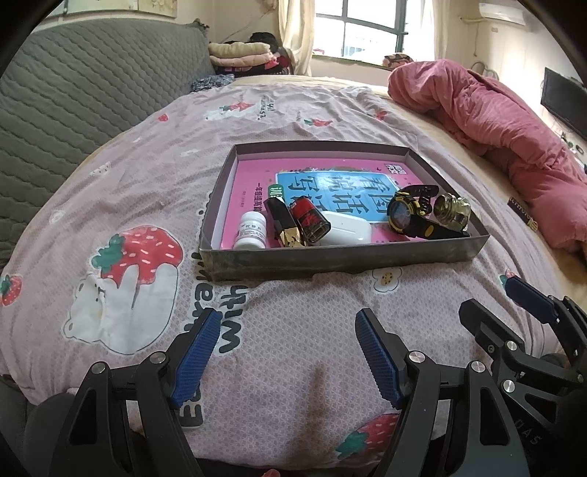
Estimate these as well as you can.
After the brass lidded jar and the small white bottle @ (250, 230) trade places, the brass lidded jar ends up on which side of where it started in the image, left or right?
Answer: left
If a ripple spread out evenly in all directions from the camera, which object would it pass first, the small white bottle @ (250, 230) or the pink book?
Answer: the small white bottle
Because of the brass lidded jar, which side of the frame is the risky lane, right or left?
Answer: right
